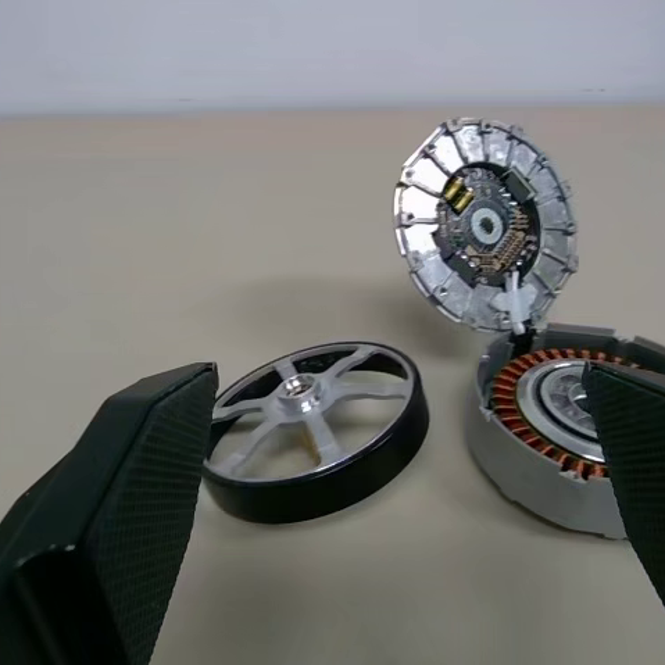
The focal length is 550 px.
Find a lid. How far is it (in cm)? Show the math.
Pixel: (485, 222)
Edges: (414, 154), (556, 296)
Span in the image = sqrt((556 - 414)**2 + (296 - 154)**2) = 201 px
True span ~ 8.6 cm
Depth = focal length * true span / span in the image = 550 * 8.6 / 201 = 23.5 cm
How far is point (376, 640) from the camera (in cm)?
13.1
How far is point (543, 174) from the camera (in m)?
0.244
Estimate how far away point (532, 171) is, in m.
0.241
